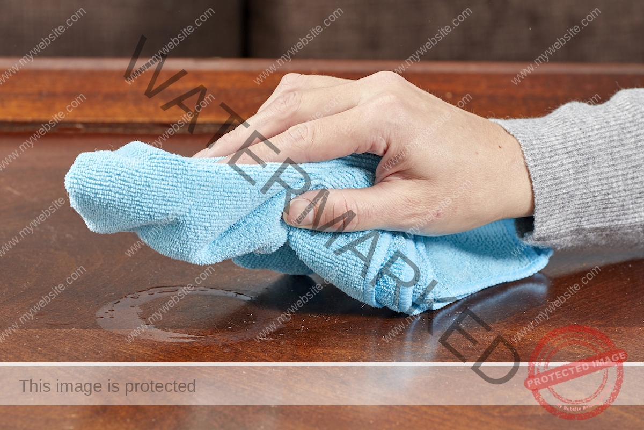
Q: how big is the folded cloth located at (262, 235) lengthwise
A: The longest side of the folded cloth located at (262, 235) is approximately 28.0 cm.
Q: So how far away from us is the folded cloth located at (262, 235) in this picture?
A: The distance from the camera to the folded cloth located at (262, 235) is 42.9 cm.
